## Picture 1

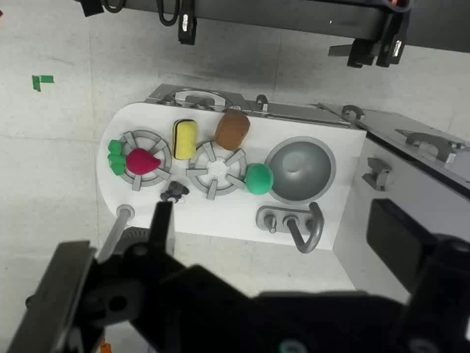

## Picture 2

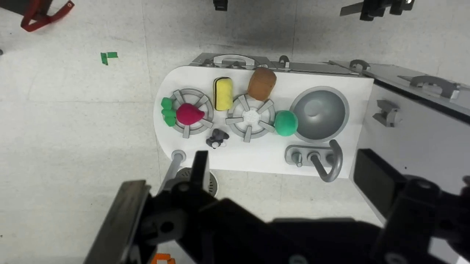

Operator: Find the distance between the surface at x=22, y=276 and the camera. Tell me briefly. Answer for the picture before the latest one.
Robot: Looks like 1418 mm.
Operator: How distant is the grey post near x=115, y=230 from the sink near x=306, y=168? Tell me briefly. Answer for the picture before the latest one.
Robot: Around 449 mm.
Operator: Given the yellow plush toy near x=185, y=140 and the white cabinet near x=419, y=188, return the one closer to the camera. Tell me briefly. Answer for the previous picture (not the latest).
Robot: Looks like the white cabinet.
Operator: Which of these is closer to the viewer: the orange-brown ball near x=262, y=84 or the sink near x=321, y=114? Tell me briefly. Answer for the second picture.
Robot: Should be the orange-brown ball.
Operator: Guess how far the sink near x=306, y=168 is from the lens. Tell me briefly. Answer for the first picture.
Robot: Maybe 827 mm.
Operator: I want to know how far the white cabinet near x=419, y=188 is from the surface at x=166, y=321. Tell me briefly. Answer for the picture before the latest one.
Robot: ~588 mm
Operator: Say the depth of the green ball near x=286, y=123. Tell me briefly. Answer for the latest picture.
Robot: Depth: 681 mm.
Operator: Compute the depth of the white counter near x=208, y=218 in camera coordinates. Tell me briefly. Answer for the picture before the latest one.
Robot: Maybe 850 mm.
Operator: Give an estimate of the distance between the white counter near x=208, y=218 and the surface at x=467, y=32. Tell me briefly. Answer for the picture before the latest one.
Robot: Approximately 586 mm.
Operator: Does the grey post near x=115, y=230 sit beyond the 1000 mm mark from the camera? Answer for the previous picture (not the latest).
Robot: No.
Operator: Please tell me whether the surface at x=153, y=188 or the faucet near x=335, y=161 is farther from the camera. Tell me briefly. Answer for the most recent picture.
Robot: The surface at x=153, y=188 is further.
